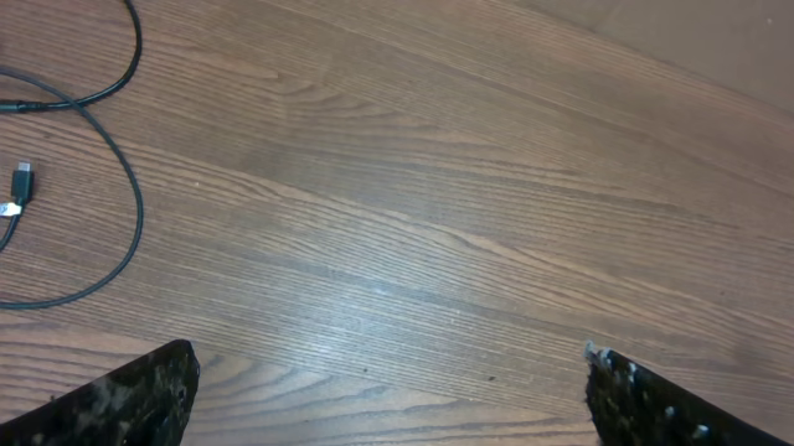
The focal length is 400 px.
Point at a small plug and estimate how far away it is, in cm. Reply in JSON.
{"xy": [22, 174], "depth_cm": 31.7}
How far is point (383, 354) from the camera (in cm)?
36.4
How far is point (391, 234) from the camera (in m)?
0.403
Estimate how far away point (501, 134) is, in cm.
48.5
